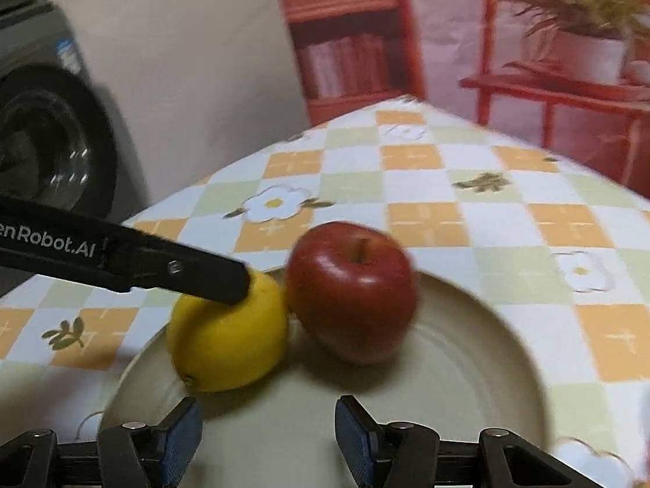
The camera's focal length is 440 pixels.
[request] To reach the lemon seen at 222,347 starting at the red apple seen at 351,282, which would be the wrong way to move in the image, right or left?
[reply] right
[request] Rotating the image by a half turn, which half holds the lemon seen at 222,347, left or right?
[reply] right
